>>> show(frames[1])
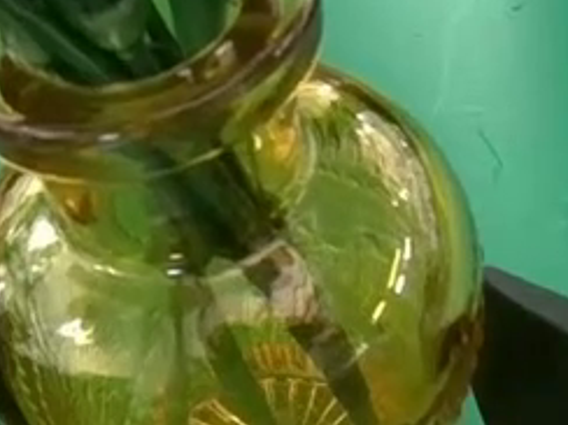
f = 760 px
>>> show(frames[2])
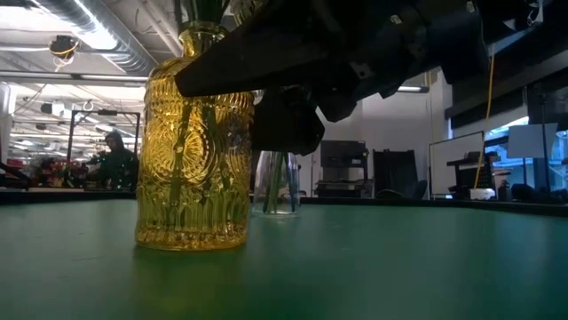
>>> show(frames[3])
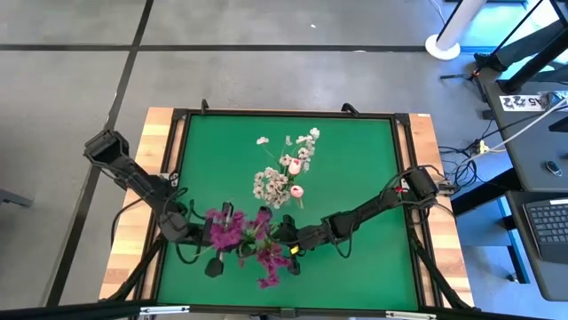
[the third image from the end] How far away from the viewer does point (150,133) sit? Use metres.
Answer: Roughly 0.066 metres
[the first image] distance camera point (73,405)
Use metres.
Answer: Roughly 0.083 metres
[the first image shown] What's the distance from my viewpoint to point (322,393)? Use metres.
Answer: Roughly 0.085 metres
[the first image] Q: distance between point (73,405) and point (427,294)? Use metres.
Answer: Roughly 0.043 metres
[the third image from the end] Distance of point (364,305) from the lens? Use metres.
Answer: Roughly 0.087 metres
